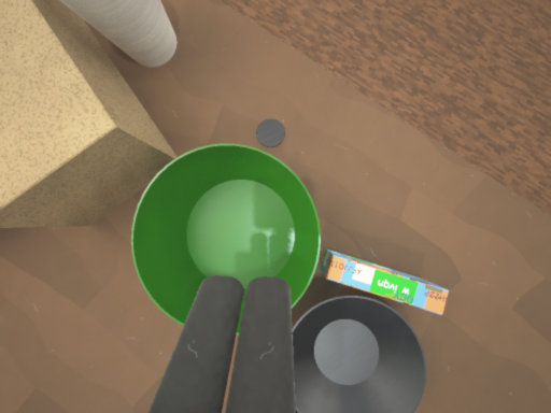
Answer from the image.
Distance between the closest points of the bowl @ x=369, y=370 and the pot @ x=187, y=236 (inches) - 0.9 inches
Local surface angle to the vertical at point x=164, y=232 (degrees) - 16°
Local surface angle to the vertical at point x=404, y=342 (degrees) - 45°
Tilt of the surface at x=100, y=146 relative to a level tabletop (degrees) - 90°
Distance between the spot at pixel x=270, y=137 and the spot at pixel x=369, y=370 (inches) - 8.5 inches
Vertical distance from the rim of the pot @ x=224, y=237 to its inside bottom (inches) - 2.2 inches
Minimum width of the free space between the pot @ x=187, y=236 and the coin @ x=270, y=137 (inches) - 1.2 inches
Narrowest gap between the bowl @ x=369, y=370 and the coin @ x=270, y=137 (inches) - 5.3 inches
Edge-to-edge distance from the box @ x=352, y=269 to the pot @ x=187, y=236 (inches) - 0.6 inches
